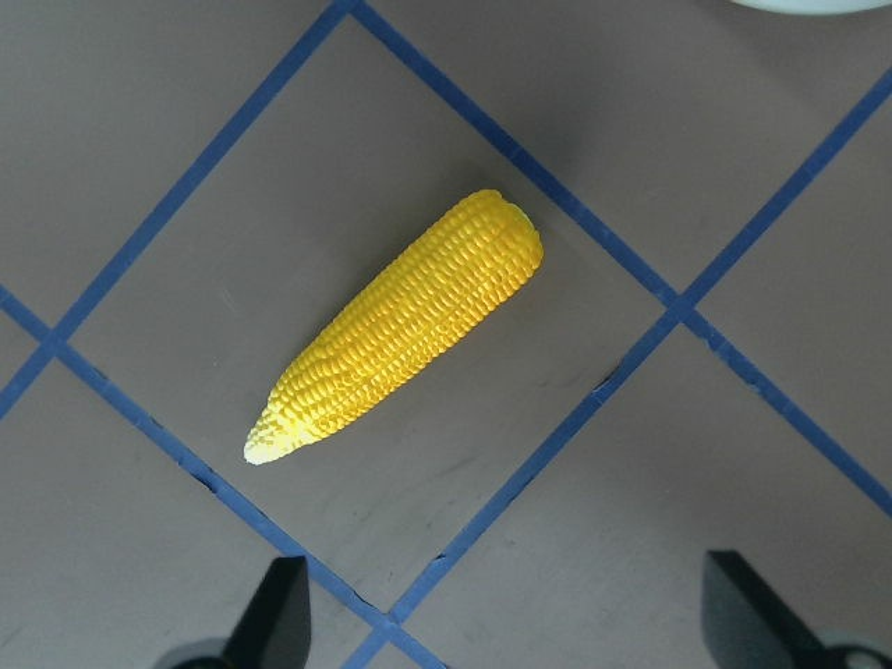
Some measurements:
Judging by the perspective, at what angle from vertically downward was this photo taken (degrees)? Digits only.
5
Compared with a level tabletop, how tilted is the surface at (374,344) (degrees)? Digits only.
3
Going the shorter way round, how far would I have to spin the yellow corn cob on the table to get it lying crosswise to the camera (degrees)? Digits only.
42
